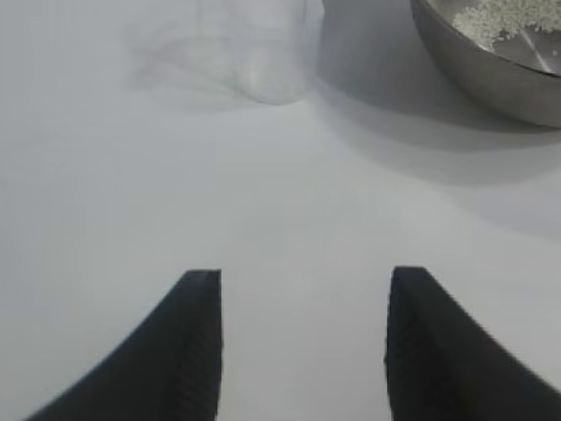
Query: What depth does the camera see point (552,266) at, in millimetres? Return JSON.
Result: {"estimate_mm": 379}
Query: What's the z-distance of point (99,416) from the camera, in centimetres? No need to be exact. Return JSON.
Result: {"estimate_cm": 8}
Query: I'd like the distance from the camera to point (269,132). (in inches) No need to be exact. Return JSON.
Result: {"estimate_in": 17}
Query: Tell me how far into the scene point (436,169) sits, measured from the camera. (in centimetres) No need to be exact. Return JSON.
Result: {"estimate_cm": 41}
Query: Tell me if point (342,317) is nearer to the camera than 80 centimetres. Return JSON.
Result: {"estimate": true}
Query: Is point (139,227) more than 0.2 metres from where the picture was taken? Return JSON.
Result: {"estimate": true}
